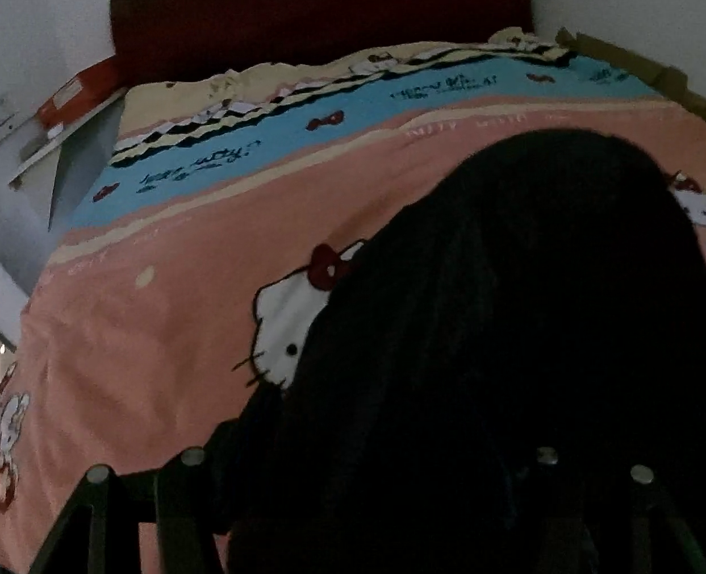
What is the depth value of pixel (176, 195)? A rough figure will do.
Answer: Approximately 0.51 m.
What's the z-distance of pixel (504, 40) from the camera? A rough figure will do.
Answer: Approximately 0.87 m.
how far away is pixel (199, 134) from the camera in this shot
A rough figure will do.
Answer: Approximately 0.68 m.
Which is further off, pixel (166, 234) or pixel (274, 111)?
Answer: Pixel (274, 111).
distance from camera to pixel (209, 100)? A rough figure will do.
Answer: Approximately 0.81 m.
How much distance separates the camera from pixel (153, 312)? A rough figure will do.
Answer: Approximately 0.31 m.
